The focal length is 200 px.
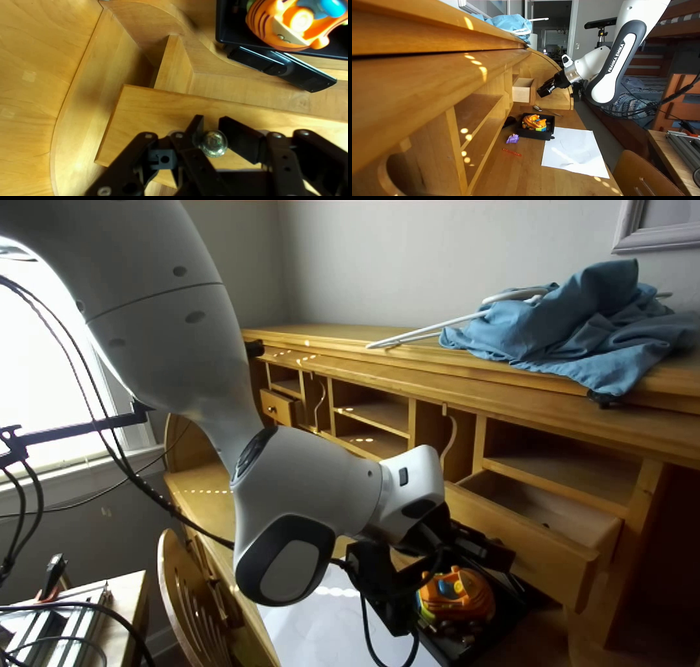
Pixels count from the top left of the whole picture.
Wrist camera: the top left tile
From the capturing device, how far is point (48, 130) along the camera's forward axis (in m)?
0.261

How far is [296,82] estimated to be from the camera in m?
0.346

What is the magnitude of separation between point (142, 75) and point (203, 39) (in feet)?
0.551

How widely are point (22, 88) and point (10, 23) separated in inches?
2.71

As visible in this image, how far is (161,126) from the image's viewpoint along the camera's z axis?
189 millimetres

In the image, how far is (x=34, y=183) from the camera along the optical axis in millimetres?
253

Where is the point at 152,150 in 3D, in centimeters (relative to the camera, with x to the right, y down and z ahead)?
(-1.2, 2.8, 11.0)

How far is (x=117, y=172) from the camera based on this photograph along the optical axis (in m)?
0.093

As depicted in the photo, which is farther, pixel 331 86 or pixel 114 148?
pixel 331 86

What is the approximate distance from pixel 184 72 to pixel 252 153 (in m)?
0.299

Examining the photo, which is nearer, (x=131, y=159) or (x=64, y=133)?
(x=131, y=159)

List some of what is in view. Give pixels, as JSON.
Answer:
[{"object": "round clear glass knob", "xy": [213, 144]}]

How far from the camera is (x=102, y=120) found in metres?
0.341

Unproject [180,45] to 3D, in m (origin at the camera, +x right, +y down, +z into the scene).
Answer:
(0.009, -0.093, 0.343)

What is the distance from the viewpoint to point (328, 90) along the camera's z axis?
0.366 meters

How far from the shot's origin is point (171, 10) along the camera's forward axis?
288mm

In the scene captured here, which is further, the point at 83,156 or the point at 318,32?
the point at 83,156
